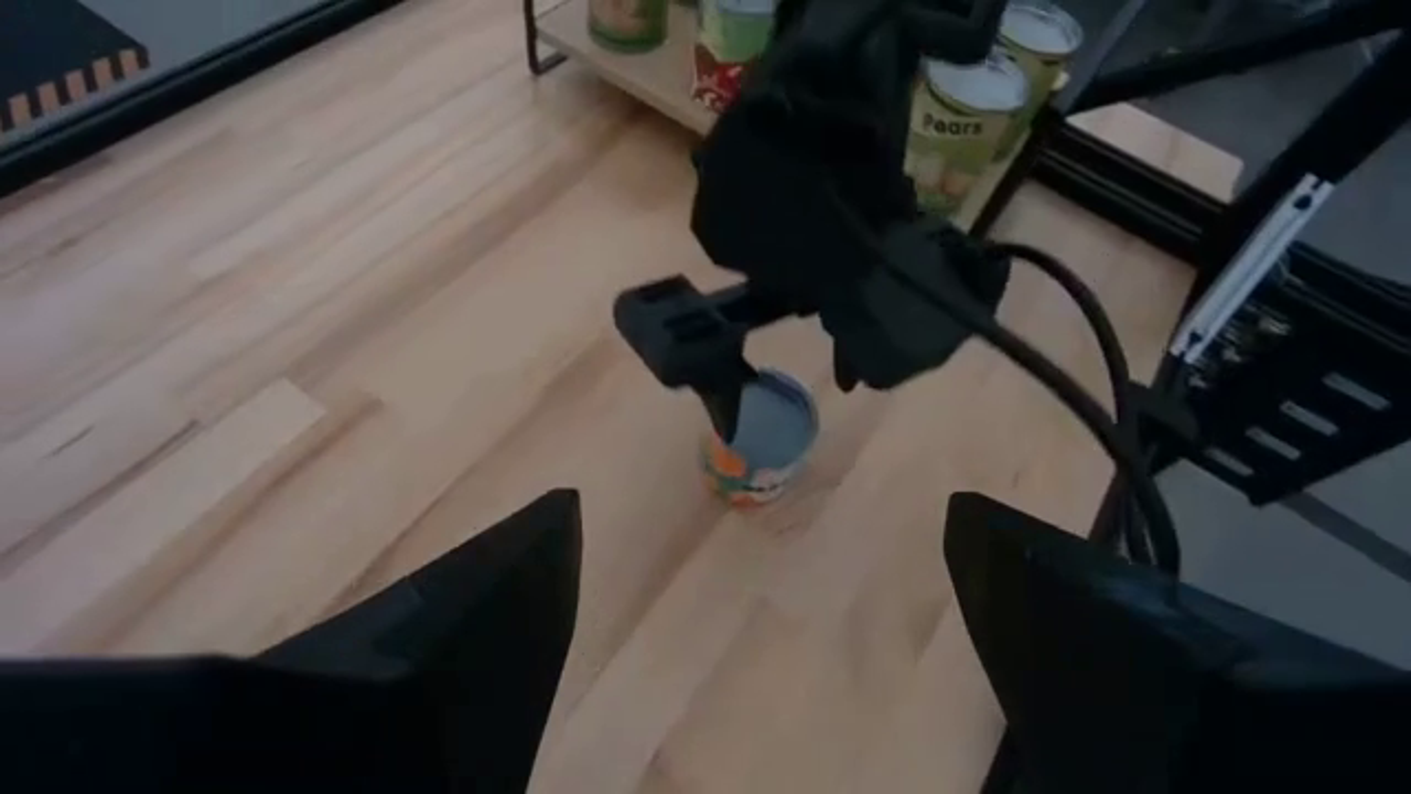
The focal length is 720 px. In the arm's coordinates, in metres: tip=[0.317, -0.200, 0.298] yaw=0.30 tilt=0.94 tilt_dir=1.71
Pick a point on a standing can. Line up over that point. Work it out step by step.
Standing can: pixel (768, 433)
Going straight down, the gripper lands at: (608, 763)
Offset right in the picture ≈ 0.066 m
Offset up in the picture ≈ 0.152 m
Picture right, in the arm's axes = (cos(yaw), sin(yaw)) = (cos(0.30), sin(0.30)) = (0.955, 0.296)
Picture up, in the arm's axes = (-sin(yaw), cos(yaw)) = (-0.296, 0.955)
Move = offset right × picture right + offset up × picture up = 0.066 × (0.955, 0.296) + 0.152 × (-0.296, 0.955) = (0.018, 0.165) m
New position = tip + move = (0.317, -0.200) + (0.018, 0.165) = (0.335, -0.035) m
Distance to move = √(0.018² + 0.165²) = 0.166 m
Already lined up (within 0.02 m)? 0.166 ≥ 0.02, so no
